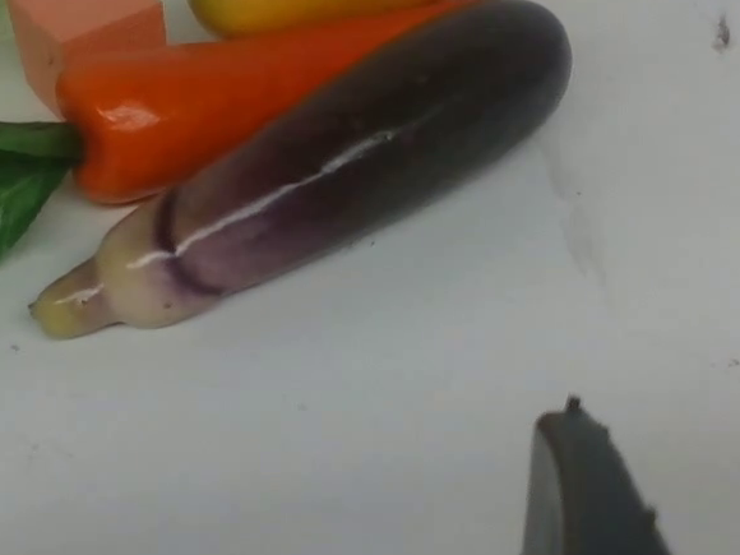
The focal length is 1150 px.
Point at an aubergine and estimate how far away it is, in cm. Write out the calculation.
Position in the image: (454, 89)
Edge pixels: (53, 338), (563, 27)
Apparent span = √((563 − 53)² + (338 − 27)²) = 597 px
Physical span ≈ 16.4 cm
Depth = focal length × physical span / apparent span = 1150 × 16.4 / 597 = 31.6 cm
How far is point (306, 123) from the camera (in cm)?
29.7
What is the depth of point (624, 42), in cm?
37.3
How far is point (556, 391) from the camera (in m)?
0.272
